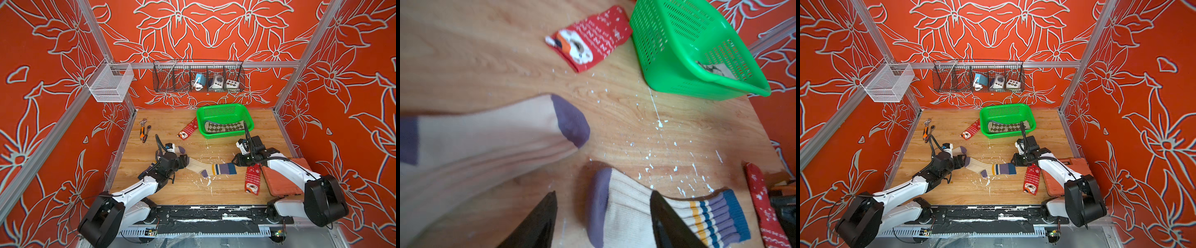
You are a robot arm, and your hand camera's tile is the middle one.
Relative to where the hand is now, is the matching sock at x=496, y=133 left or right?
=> Should be left.
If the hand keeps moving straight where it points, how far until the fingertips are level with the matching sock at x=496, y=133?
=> 5.9 centimetres forward.
